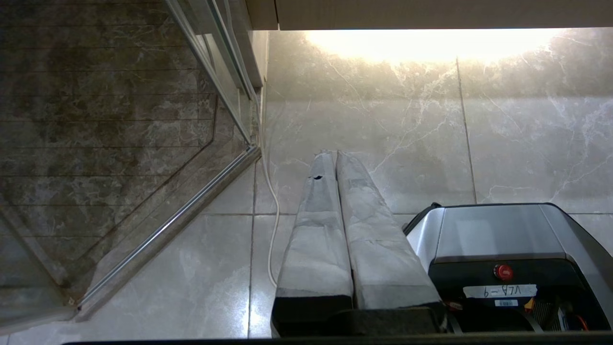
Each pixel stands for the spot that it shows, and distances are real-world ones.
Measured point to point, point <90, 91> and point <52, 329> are 63 centimetres apart.
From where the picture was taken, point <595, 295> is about 53 centimetres away.
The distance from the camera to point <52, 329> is 75 centimetres.
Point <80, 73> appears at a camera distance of 90 centimetres.
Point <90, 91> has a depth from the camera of 88 centimetres.
